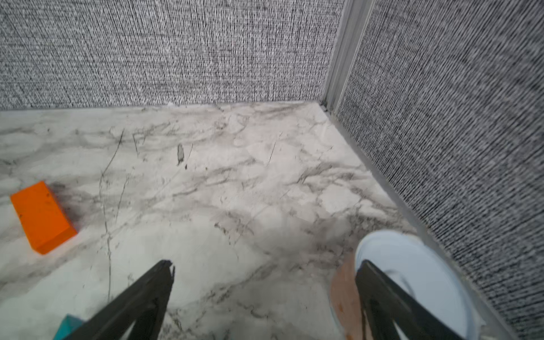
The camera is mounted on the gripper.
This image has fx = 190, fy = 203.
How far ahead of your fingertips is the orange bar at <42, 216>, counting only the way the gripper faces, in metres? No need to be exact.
Around 0.09 m

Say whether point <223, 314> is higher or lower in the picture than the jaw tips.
Lower

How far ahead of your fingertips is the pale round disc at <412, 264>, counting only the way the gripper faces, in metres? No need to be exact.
Around 0.04 m

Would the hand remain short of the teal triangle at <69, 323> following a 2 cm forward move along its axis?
No

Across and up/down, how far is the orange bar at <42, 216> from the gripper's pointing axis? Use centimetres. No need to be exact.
Left 23 cm and down 4 cm

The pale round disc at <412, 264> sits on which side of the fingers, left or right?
Right

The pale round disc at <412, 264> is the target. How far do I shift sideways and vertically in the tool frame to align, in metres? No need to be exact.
Right 0.11 m and down 0.04 m

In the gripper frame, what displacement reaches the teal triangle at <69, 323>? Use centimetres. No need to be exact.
Left 14 cm, down 6 cm and forward 1 cm

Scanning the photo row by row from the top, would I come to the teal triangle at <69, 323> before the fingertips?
No

